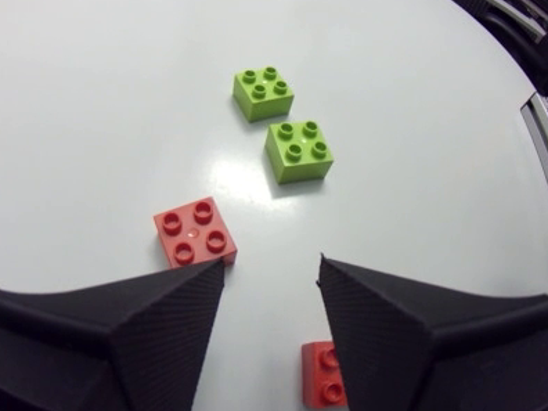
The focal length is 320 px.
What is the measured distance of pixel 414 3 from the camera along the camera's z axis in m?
0.412

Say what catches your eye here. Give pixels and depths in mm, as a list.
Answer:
- green bricks [300, 151]: 172 mm
- small red brick [193, 234]: 142 mm

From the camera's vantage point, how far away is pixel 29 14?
0.234 meters

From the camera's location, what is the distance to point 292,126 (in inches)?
7.07

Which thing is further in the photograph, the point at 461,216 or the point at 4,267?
the point at 461,216

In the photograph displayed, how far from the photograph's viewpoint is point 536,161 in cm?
26.9

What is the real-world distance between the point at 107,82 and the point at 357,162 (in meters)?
0.194

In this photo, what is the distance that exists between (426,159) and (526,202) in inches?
5.03

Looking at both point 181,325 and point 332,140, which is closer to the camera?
point 181,325

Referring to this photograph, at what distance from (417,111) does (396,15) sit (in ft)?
0.701

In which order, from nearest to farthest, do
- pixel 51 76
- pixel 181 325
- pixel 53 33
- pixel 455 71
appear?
pixel 181 325 < pixel 51 76 < pixel 53 33 < pixel 455 71

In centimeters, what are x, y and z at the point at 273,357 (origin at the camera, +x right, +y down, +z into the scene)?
(0.0, 7.4, 13.9)

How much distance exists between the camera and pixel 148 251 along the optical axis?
0.499 feet

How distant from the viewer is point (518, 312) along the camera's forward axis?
37 mm

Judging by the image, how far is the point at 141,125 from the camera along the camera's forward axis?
0.188 m

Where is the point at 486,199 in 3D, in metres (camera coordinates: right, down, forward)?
(0.175, -0.001, 0.217)

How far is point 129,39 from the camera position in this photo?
22.9 centimetres

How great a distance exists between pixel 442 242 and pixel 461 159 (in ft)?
0.299
